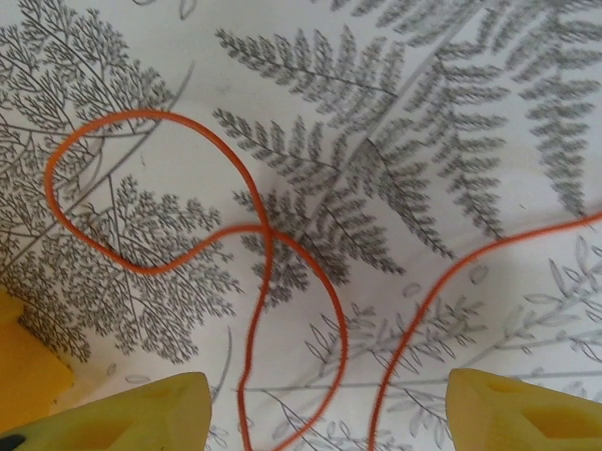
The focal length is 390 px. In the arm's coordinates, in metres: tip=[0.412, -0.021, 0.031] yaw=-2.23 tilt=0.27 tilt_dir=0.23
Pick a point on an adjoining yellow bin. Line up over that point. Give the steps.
Adjoining yellow bin: at (34, 377)
Spot straight below the gripper: (340, 349)
Offset right in the image ≈ -0.094 m
Offset up in the image ≈ -0.014 m
Image right, in the arm's axes = (cos(yaw), sin(yaw)) = (cos(-2.23), sin(-2.23)) = (-0.612, -0.790)
Image up, in the arm's axes = (-sin(yaw), cos(yaw)) = (0.790, -0.612)
Move = offset right × image right + offset up × image up = -0.094 × (-0.612, -0.790) + (-0.014) × (0.790, -0.612) = (0.046, 0.083) m
New position = tip + move = (0.412, -0.021) + (0.046, 0.083) = (0.458, 0.062) m
Length of the move = √(0.046² + 0.083²) = 0.095 m
Lined up before the move (within 0.02 m)? 0.095 ≥ 0.02, so no
